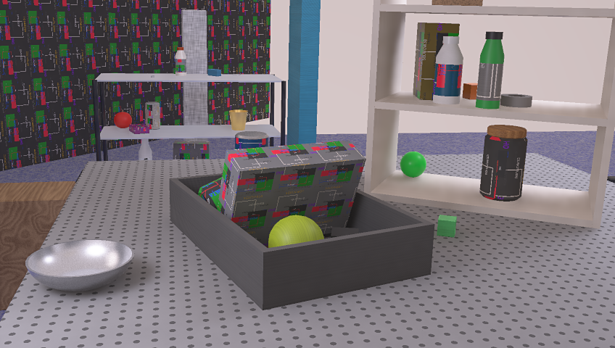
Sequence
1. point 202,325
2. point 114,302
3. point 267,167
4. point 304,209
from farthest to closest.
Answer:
point 304,209 → point 267,167 → point 114,302 → point 202,325

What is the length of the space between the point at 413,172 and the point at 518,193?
0.23m

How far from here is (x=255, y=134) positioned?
1.23 m

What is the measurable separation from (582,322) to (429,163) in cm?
84.4

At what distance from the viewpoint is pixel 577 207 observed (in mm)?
1189

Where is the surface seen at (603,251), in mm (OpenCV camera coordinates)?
(469, 122, 1001)

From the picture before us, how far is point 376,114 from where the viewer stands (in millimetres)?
1232

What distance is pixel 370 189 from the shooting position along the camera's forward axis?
125.6 cm

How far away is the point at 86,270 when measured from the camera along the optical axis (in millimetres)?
863

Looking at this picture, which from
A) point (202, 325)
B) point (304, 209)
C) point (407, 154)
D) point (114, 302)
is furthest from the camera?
point (407, 154)

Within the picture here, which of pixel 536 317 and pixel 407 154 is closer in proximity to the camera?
pixel 536 317

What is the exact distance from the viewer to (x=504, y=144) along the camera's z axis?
1186mm

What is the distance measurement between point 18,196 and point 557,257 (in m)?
1.82

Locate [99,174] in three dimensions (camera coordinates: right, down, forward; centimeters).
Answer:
(-45.5, 0.1, 138.6)

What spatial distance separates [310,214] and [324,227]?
0.04 m

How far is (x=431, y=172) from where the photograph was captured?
149.0 cm

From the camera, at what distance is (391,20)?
4.116ft

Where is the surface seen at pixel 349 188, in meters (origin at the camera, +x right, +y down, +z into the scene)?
(0.066, 0.023, 0.979)

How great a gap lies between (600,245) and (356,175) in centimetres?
42.1

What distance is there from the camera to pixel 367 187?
4.109 ft

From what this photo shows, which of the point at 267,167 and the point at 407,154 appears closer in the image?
the point at 267,167

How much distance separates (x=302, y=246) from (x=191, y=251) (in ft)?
0.80
